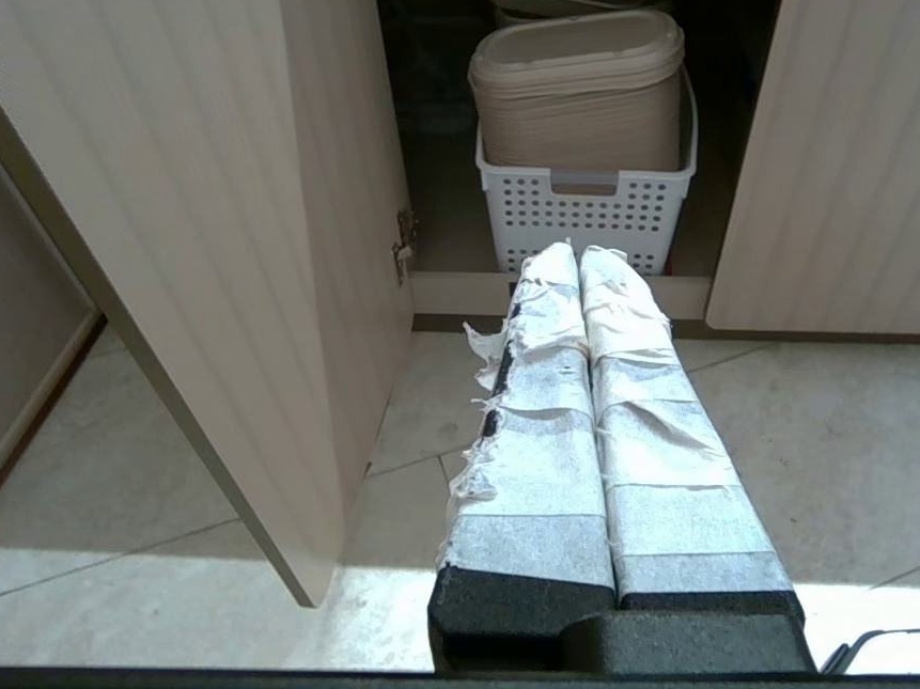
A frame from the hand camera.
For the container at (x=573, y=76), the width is 232 mm.
